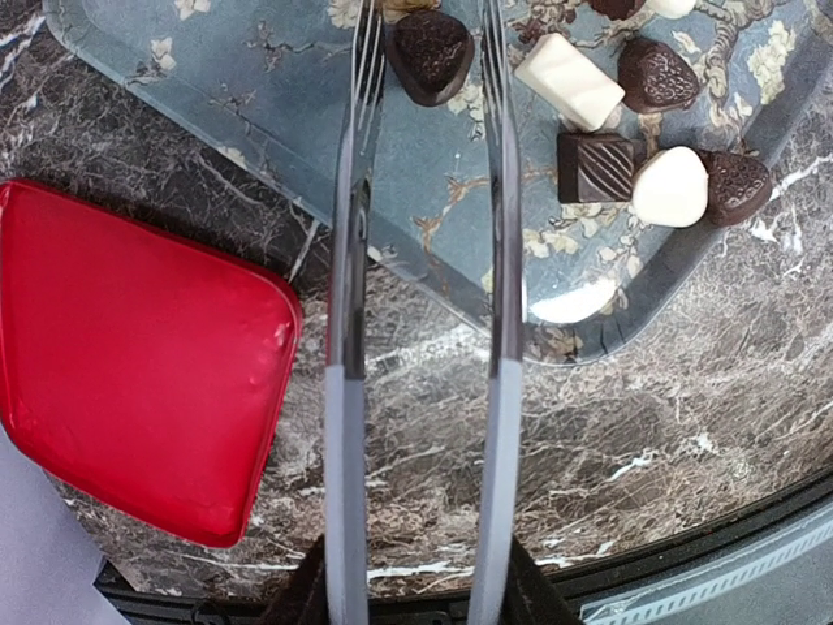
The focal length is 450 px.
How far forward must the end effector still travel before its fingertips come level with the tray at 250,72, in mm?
105 mm.
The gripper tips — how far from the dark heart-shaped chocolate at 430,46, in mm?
145 mm.
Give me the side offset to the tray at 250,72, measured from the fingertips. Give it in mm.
61 mm left.
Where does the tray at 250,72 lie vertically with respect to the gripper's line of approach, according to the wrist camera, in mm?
111 mm up.
